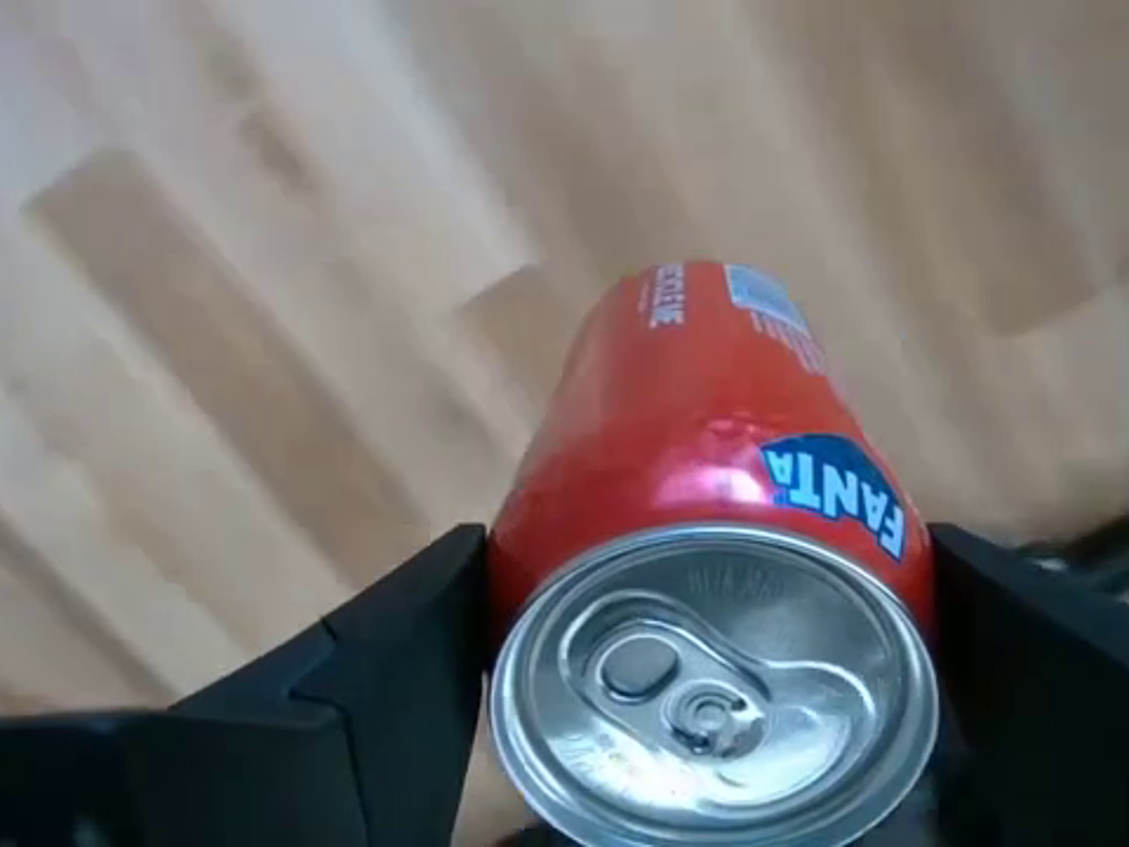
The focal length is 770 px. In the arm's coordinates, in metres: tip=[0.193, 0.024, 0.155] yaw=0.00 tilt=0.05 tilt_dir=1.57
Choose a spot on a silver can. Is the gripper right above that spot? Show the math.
Silver can: at (713, 681)
Spot straight below the gripper: (725, 555)
Gap right in the picture ≈ -0.003 m
Gap up in the picture ≈ -0.005 m
Picture right, in the arm's axes = (cos(yaw), sin(yaw)) = (cos(0.00), sin(0.00)) = (1.000, 0.000)
Picture up, in the arm's axes = (-sin(yaw), cos(yaw)) = (0.000, 1.000)
Move = gap right × picture right + gap up × picture up = -0.003 × (1.000, 0.000) + (-0.005) × (0.000, 1.000) = (-0.003, -0.005) m
Target = tip + move = (0.193, 0.024) + (-0.003, -0.005) = (0.190, 0.019) m
Distance to move = √((-0.003)² + (-0.005)²) = 0.006 m
Lined up (within 0.02 m)? 0.006 < 0.02, so yes
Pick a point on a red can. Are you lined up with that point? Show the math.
Red can: at (723, 445)
Spot straight below the gripper: (725, 555)
Gap right in the picture ≈ -0.002 m
Gap up in the picture ≈ 0.022 m
Picture right, in the arm's axes = (cos(yaw), sin(yaw)) = (cos(0.00), sin(0.00)) = (1.000, 0.000)
Picture up, in the arm's axes = (-sin(yaw), cos(yaw)) = (0.000, 1.000)
Move = gap right × picture right + gap up × picture up = -0.002 × (1.000, 0.000) + 0.022 × (0.000, 1.000) = (-0.002, 0.022) m
Target = tip + move = (0.193, 0.024) + (-0.002, 0.022) = (0.191, 0.046) m
Distance to move = √((-0.002)² + 0.022²) = 0.022 m
Lined up (within 0.02 m)? 0.022 ≥ 0.02, so no
